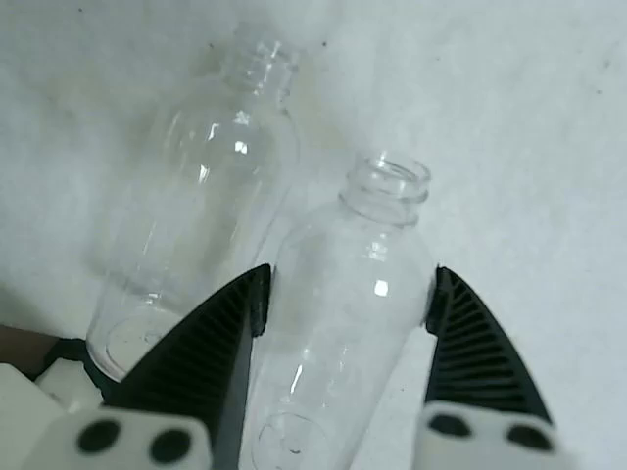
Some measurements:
> What is the depth value of pixel (547, 160)?
(A) 0.169 metres (B) 0.259 metres
(A)
> How much depth separates pixel (504, 374) from pixel (102, 241)?
(A) 0.034 metres (B) 0.074 metres (C) 0.016 metres
(B)
> From the camera's point of view, is pixel (116, 101) more than 0.3 metres away?
(A) Yes (B) No
(B)
> Compute the norm of the vector from pixel (175, 302) to pixel (504, 374).
(A) 0.188 metres (B) 0.131 metres
(B)
> Now determine: pixel (175, 302) or pixel (265, 133), which is farther from the camera?
(A) pixel (265, 133) (B) pixel (175, 302)
(B)
> what is distance of pixel (430, 155) to the camera
(A) 0.322 metres (B) 0.165 metres
(B)
